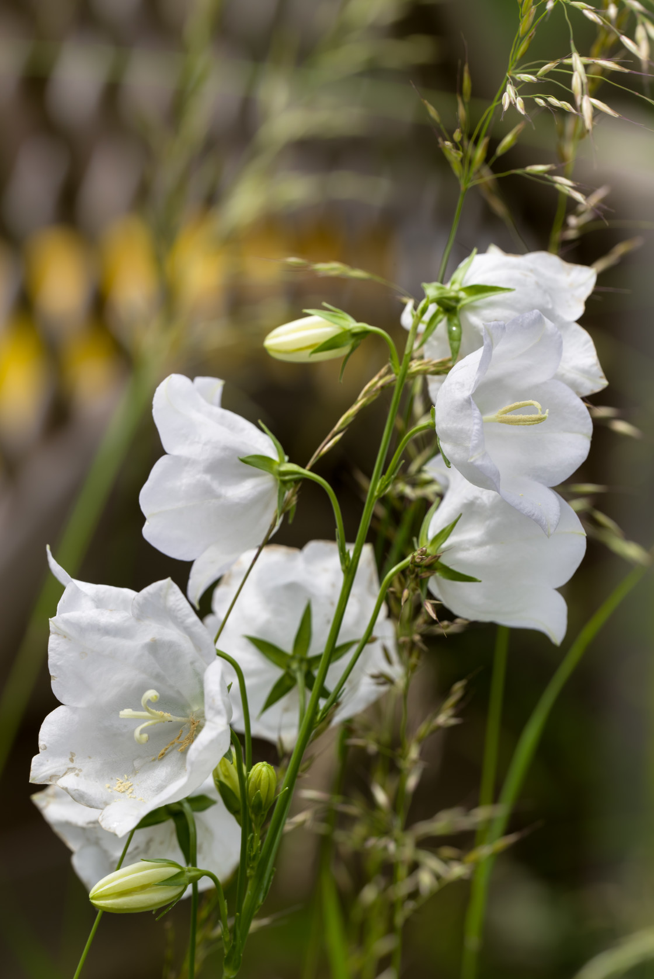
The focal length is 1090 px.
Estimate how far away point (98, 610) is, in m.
0.197
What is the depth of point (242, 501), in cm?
22.2
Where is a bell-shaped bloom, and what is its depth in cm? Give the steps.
Pixel: (131, 700)
Edges: (128, 588), (132, 827)
Size in the image = √((132 - 128)² + (827 - 588)²) = 239 px
Real size ≈ 4.4 cm
Depth = focal length · real size / size in the image = 1090 · 4.4 / 239 = 20.1 cm
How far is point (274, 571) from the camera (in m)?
0.256
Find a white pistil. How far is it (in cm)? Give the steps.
Pixel: (149, 716)
Edges: (119, 717), (187, 717)
Size in the image = 187 - 119 = 68 px
Real size ≈ 1.3 cm
Depth = focal length · real size / size in the image = 1090 · 1.3 / 68 = 20.8 cm
